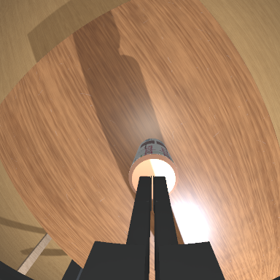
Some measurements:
[request] How far is the can at (x=153, y=165) from me, looking through this camera (meters)?
[reply] 0.157 meters
[request] If I'm looking through this camera, how far away is point (x=46, y=83) (meters)?
[reply] 0.287 meters
[request] In this picture, how far from the camera is point (x=5, y=229) (meters)?
[reply] 1.395 meters
[request] distance from camera to point (x=197, y=48) (meters)?
[reply] 0.259 meters
[request] please estimate depth for point (x=101, y=176)
In meters, please.
[reply] 0.305 meters
[request] Can you tell how far point (x=59, y=106) is from the camera (meters)?
[reply] 0.292 meters
[request] From this vantage point, how far off is point (x=278, y=181) (meters)?
[reply] 0.281 meters
